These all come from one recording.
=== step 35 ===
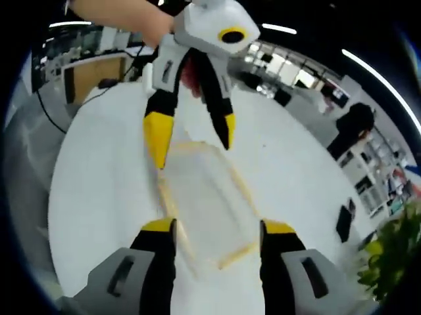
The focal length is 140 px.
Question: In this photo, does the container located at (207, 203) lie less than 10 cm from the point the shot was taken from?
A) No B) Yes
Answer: A)

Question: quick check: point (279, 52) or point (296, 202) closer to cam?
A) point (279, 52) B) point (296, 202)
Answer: B)

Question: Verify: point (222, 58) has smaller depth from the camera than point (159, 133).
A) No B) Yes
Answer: A)

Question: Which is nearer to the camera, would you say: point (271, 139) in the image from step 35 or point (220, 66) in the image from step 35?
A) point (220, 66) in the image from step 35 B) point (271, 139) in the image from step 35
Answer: A)

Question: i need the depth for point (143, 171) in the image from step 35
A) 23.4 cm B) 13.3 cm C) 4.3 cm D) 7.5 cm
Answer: A)

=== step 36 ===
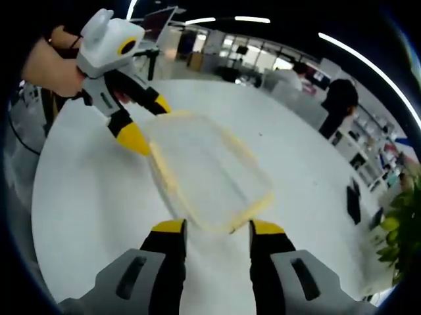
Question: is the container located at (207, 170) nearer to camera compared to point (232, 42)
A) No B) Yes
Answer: B)

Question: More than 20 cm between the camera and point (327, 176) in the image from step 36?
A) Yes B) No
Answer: A)

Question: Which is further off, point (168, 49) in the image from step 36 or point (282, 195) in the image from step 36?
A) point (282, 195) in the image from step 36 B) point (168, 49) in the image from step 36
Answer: B)

